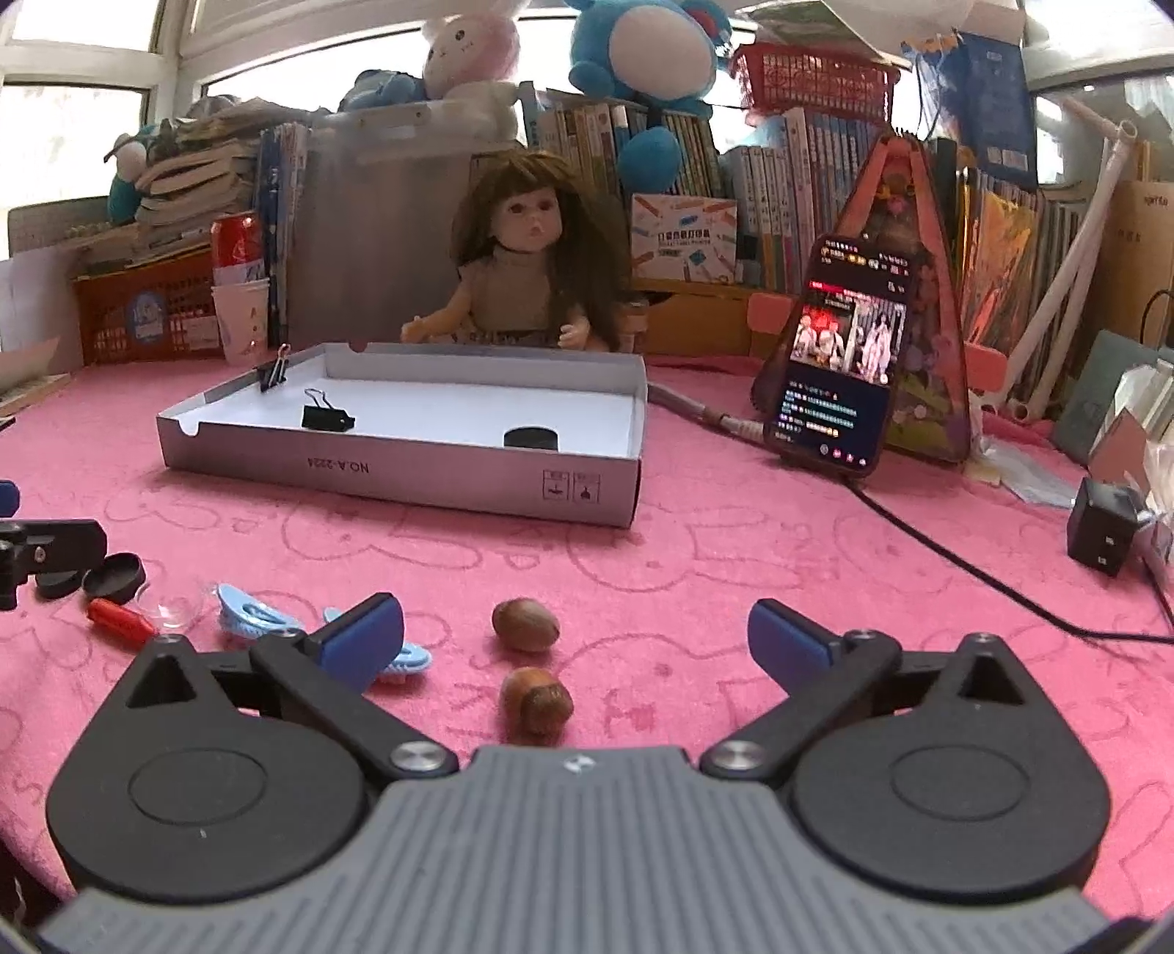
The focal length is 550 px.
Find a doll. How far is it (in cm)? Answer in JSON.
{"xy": [540, 256], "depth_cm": 50.1}
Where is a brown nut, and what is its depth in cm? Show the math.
Location: (523, 624)
Endpoints: (492, 625), (558, 625)
Span in the image = 558 - 492 = 66 px
Physical span ~ 2.3 cm
Distance = focal length * physical span / span in the image = 550 * 2.3 / 66 = 19.2 cm
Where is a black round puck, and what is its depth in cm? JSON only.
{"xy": [119, 577], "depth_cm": 17.4}
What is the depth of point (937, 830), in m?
0.037
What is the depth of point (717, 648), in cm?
18.6
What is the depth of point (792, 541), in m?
0.255
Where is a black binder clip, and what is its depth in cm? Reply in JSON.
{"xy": [320, 415], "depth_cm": 34.5}
